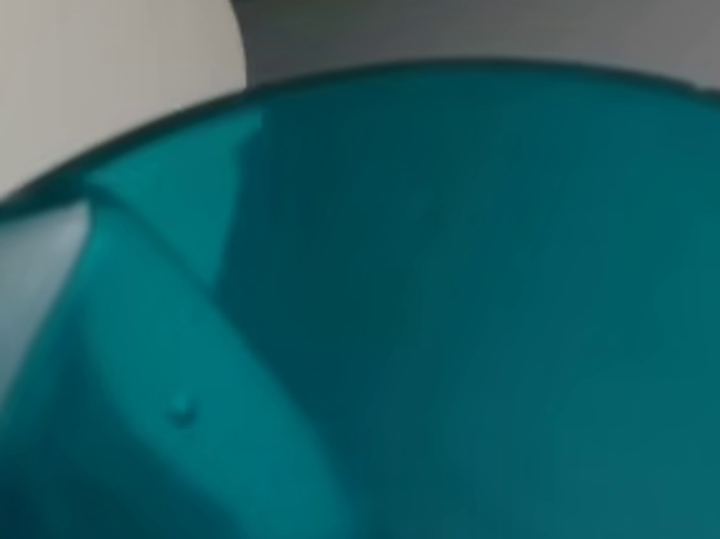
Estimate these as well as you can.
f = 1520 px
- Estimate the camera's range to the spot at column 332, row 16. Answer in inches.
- roughly 26.2 in
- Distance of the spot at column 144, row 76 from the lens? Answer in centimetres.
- roughly 50.0 cm
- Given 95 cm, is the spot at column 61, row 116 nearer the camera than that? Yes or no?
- yes
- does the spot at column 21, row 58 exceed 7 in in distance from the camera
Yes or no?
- yes
